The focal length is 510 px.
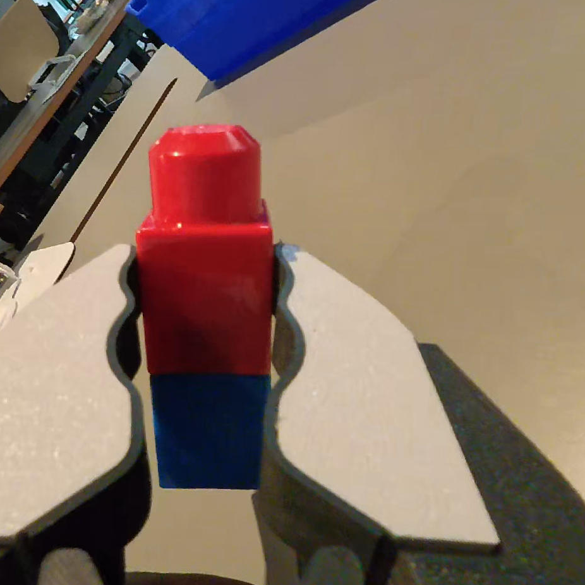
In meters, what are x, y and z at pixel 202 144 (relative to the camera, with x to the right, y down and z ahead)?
(-0.021, -0.033, 0.110)

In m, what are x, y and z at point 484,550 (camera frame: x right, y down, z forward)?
(0.022, 0.032, 0.068)

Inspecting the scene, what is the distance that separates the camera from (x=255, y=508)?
0.607 ft

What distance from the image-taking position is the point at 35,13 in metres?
1.78

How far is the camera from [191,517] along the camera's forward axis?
20.0cm

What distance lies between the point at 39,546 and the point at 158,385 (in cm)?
6.6

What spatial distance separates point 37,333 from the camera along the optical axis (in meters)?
0.09

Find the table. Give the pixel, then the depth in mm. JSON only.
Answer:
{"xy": [551, 215], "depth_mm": 186}

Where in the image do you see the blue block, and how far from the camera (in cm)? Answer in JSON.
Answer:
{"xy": [207, 432], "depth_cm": 12.9}

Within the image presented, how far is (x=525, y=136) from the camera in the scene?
21.3 centimetres

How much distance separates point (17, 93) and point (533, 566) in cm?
215.0

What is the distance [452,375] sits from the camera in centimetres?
9.5

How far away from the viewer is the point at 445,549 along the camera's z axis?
2.63 inches

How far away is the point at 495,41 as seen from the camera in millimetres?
259
